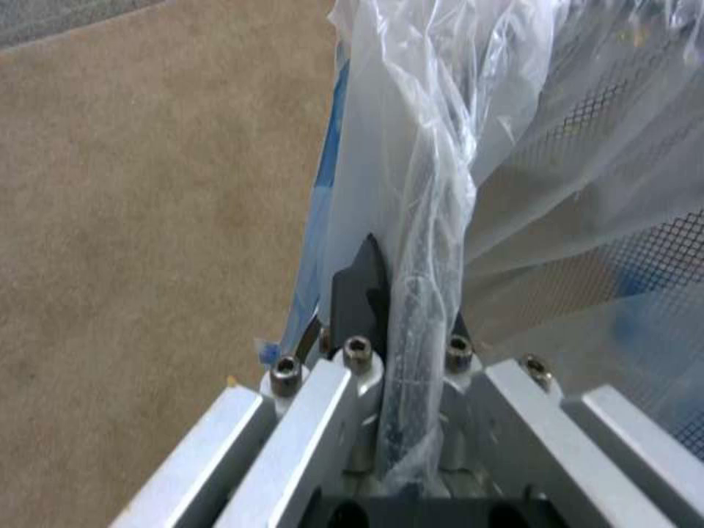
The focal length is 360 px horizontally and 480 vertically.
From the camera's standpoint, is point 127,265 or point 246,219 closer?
point 127,265

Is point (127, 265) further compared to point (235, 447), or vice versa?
point (127, 265)

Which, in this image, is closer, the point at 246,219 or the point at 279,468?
the point at 279,468

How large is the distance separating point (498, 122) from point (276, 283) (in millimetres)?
508

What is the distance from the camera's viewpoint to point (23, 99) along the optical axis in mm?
541

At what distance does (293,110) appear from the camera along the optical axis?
2.579 ft

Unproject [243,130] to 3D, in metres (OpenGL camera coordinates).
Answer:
(-0.211, 0.201, -0.702)

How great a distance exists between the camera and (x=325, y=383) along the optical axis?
0.273 feet

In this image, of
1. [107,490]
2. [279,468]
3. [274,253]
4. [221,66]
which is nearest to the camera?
[279,468]

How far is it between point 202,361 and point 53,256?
0.221 meters

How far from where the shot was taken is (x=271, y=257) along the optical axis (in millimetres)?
617

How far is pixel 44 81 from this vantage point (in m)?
0.568

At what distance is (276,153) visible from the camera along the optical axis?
0.716m

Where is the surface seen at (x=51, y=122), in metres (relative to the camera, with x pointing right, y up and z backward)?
(-0.459, 0.167, -0.545)

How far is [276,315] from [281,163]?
251mm

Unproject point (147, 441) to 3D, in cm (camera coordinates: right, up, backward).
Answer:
(-25.1, -16.1, -43.9)

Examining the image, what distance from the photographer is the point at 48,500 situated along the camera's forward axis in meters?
0.381

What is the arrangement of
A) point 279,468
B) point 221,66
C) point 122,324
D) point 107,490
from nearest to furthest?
1. point 279,468
2. point 107,490
3. point 122,324
4. point 221,66

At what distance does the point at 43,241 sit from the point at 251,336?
0.949 feet

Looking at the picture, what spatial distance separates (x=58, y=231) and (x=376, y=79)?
0.553 metres

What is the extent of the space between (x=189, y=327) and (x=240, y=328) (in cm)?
7.1

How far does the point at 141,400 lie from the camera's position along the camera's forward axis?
45.4 cm

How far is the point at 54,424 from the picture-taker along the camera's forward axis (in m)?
0.408
